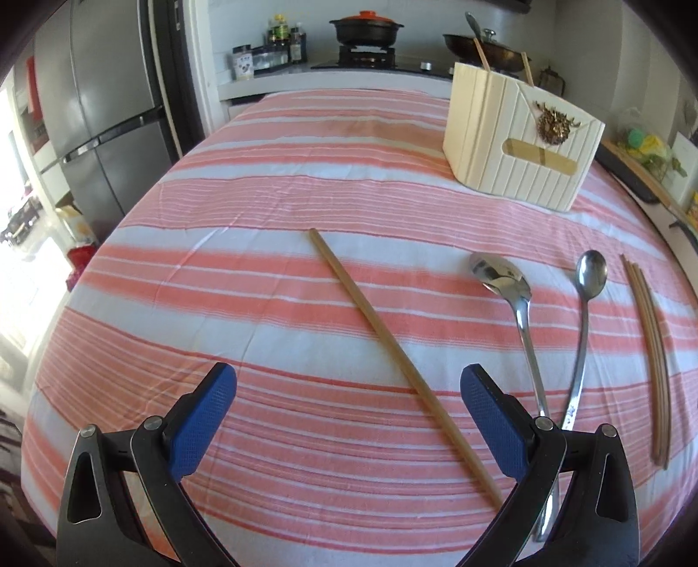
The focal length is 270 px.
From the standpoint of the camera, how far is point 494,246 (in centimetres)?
18.7

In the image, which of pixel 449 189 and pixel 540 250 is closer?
pixel 540 250

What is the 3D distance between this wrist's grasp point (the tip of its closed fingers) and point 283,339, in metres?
0.036

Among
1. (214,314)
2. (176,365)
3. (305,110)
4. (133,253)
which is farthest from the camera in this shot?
(305,110)

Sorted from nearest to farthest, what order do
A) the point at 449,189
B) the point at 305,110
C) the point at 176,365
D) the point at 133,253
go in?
the point at 176,365 → the point at 133,253 → the point at 449,189 → the point at 305,110

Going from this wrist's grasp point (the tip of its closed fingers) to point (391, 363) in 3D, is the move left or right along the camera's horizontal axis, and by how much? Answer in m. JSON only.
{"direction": "right", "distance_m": 0.023}

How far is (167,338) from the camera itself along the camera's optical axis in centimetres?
13.7

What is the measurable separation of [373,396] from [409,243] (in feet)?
0.363

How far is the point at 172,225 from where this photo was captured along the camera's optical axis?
20.7 cm

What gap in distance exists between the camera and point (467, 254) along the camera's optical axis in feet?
0.592

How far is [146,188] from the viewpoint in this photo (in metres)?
0.743

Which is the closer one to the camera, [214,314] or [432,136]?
[214,314]

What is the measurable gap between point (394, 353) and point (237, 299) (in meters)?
0.097

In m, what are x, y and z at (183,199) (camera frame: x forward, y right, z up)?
(0.233, -0.170, 0.093)

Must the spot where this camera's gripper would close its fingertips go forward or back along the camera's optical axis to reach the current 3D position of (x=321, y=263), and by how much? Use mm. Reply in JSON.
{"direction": "forward", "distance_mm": 43}

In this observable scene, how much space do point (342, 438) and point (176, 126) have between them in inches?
33.50

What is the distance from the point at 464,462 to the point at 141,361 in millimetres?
187

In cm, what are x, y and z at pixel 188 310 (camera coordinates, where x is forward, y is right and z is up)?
(15.1, -10.0, -1.4)

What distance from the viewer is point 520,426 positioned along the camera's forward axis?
0.202 feet

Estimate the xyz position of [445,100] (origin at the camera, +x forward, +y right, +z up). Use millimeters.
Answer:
(517, 246, 469)

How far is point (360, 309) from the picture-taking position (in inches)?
5.97

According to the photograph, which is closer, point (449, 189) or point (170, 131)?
point (449, 189)

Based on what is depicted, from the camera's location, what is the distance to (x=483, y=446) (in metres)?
0.102

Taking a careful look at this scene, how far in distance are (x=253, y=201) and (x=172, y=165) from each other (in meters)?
0.730

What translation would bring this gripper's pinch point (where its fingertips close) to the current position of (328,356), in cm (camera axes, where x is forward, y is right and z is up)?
(0.4, -0.9, 0.0)

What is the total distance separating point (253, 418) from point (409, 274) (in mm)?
123

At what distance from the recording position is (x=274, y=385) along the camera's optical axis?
0.124 m
